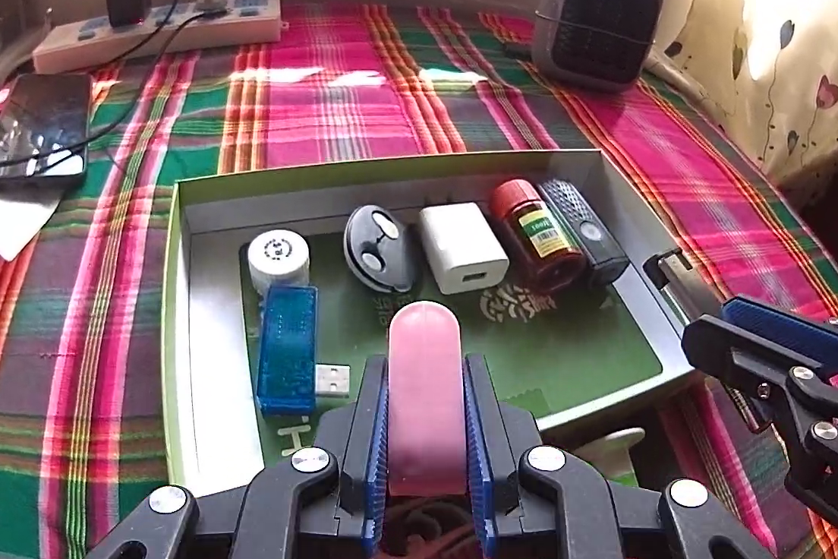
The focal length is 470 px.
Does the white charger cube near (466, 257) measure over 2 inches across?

no

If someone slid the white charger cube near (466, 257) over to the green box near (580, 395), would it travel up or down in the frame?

down

